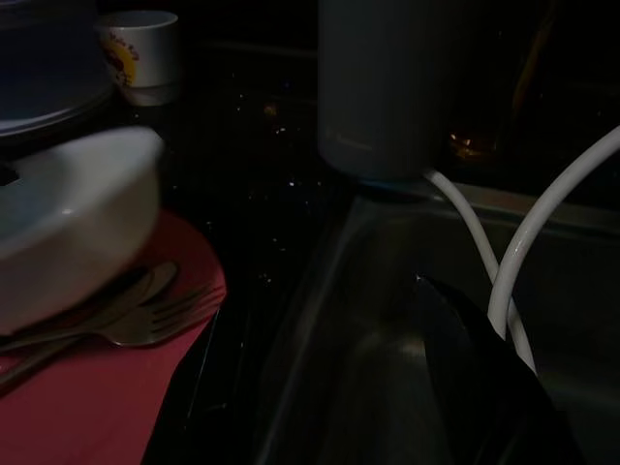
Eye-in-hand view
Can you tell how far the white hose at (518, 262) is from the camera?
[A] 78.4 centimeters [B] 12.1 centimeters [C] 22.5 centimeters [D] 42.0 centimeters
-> C
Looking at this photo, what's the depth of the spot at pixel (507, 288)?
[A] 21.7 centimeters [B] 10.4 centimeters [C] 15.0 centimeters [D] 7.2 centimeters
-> A
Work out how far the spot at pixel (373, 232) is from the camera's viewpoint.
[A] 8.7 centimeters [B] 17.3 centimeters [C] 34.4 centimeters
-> C
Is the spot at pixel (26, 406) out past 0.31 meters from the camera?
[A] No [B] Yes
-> A
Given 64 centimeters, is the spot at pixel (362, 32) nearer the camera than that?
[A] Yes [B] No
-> A
